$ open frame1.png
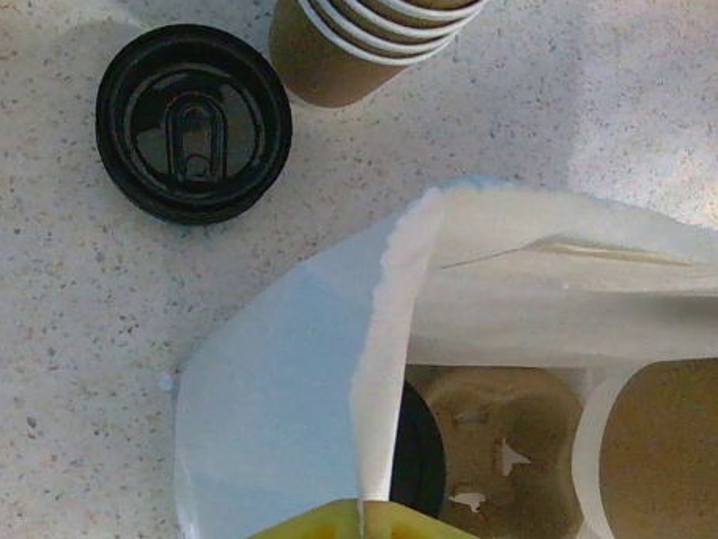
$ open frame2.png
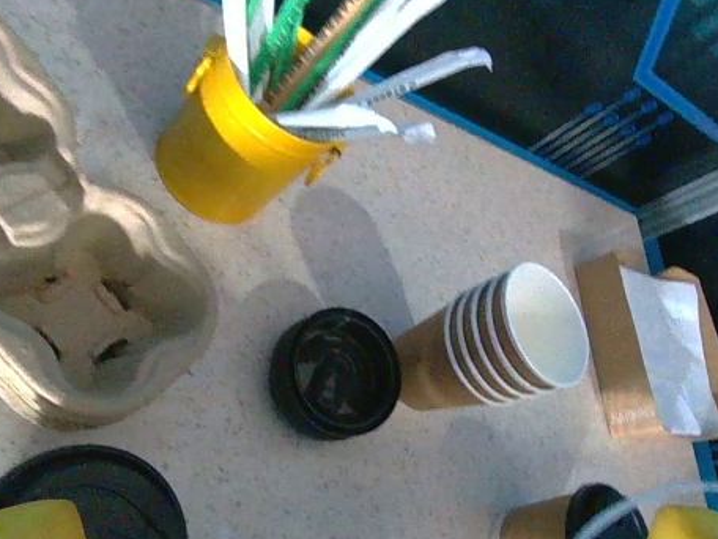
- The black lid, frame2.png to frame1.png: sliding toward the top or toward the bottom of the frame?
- Toward the top.
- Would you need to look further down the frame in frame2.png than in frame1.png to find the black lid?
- Yes.
